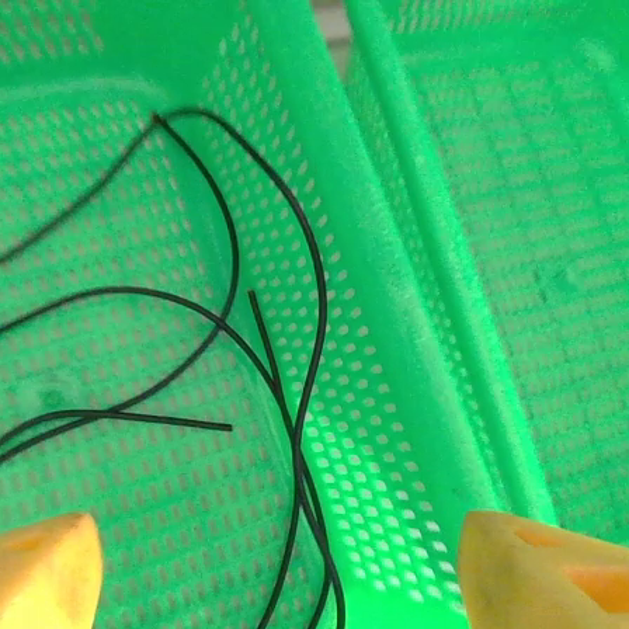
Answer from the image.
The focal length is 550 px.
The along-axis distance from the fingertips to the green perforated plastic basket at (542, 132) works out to twenty-eight centimetres.
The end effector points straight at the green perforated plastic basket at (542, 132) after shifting sixteen centimetres to the right and four centimetres up.
